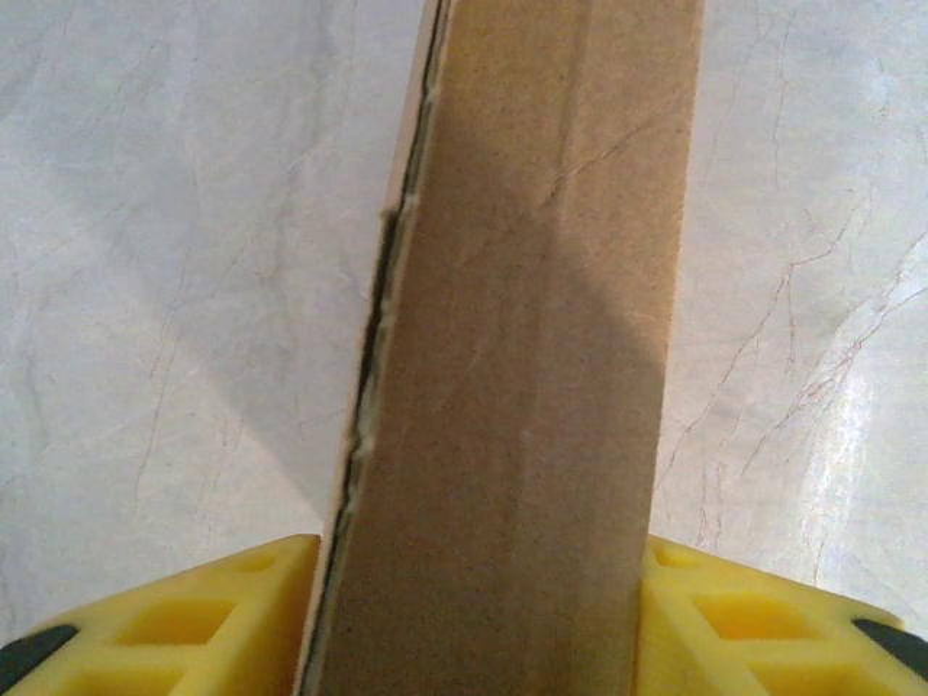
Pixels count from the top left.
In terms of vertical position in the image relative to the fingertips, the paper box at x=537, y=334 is further up.
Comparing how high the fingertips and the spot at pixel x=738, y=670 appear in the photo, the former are higher.
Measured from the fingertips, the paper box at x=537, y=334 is 4.4 cm away.
